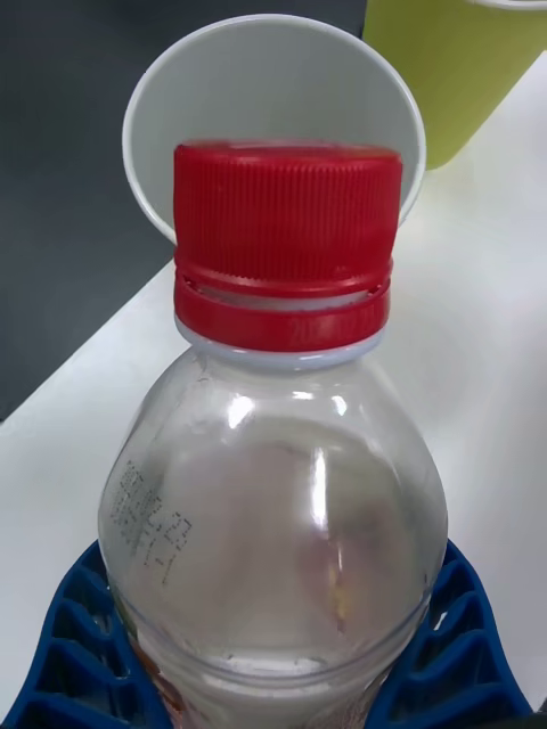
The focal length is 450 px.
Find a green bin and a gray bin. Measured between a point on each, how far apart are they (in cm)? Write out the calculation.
Green bin: at (449, 70), depth: about 40.8 cm
Gray bin: at (274, 101), depth: about 38.8 cm
Difference across the image: about 16.7 cm
Depth difference = 40.8 - 38.8 = 2.0 cm
Straight-line distance = sqrt(difference across the image^2 + depth difference^2) = sqrt(16.7^2 + 2.0^2) = 16.8 cm
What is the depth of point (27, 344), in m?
0.50
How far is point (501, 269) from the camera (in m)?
0.55
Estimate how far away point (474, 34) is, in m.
0.37
